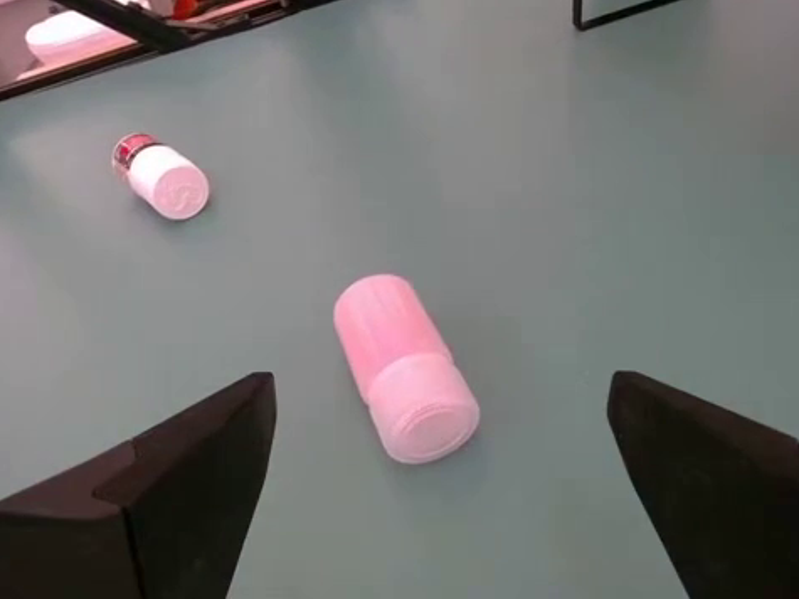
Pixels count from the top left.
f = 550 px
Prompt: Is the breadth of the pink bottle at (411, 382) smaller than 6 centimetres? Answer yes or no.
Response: yes

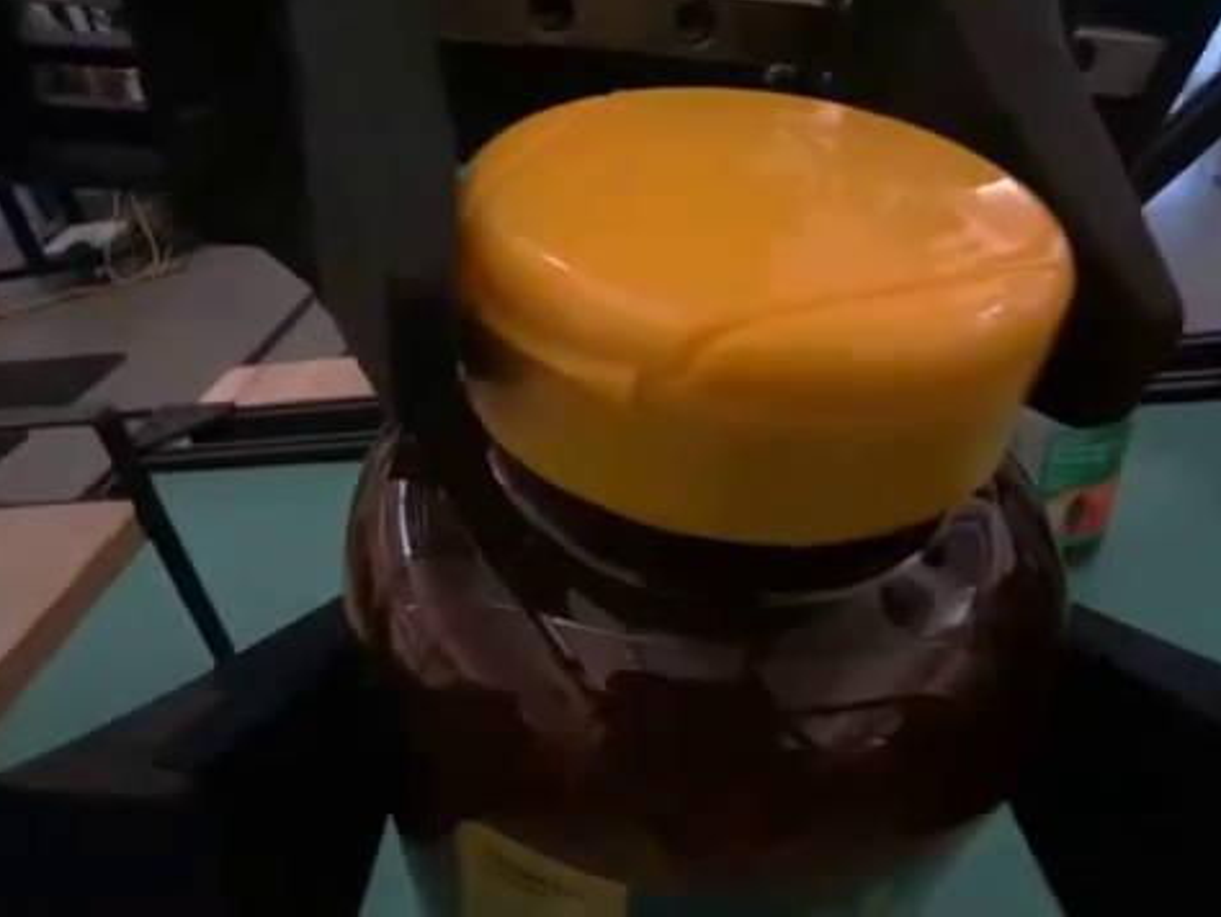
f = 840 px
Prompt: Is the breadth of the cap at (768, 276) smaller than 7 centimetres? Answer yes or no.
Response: yes

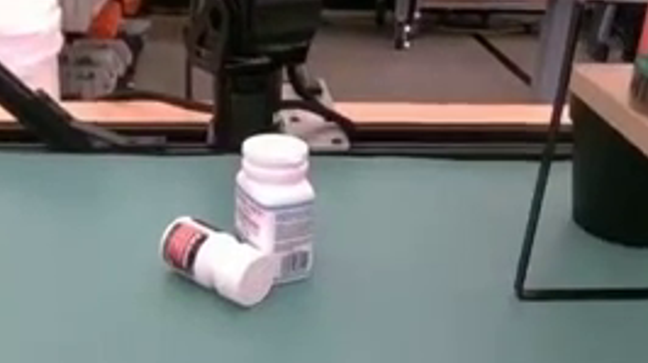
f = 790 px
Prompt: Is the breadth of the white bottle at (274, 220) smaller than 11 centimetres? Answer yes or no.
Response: yes

